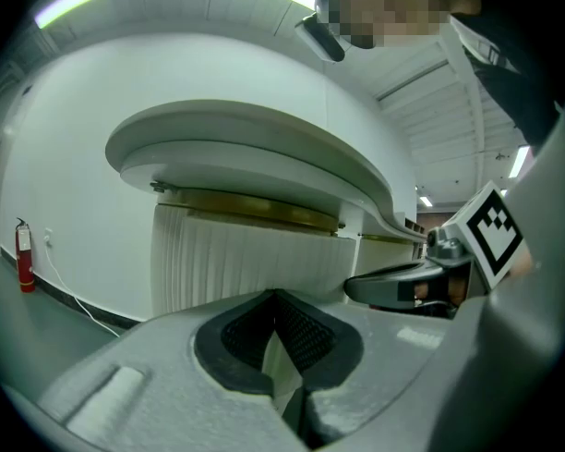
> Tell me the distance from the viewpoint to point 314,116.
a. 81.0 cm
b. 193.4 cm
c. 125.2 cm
a
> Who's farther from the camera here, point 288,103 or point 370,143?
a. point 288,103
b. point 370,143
b
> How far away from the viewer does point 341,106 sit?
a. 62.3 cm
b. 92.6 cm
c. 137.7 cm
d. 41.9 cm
b
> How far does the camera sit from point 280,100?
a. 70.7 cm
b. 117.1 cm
a
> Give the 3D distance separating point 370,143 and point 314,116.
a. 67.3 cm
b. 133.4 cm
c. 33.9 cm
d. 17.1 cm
a
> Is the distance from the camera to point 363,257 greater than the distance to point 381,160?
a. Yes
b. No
b
